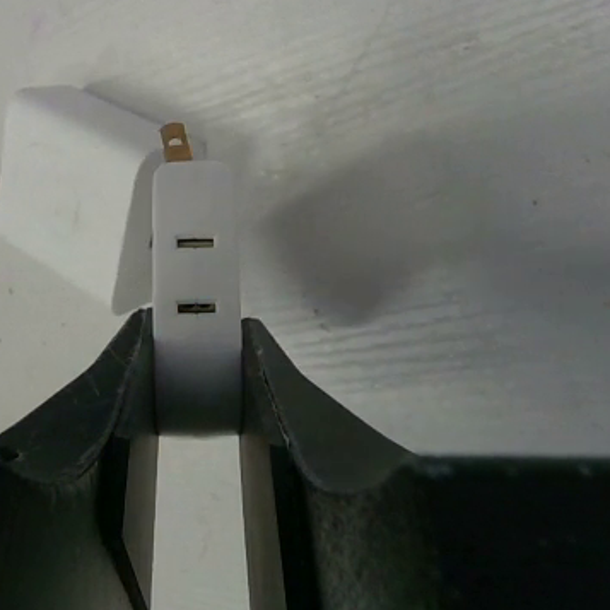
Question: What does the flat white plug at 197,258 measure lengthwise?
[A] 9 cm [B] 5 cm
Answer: B

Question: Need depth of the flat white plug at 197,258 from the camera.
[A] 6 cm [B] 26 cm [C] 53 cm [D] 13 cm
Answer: D

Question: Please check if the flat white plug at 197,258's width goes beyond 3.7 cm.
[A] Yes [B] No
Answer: B

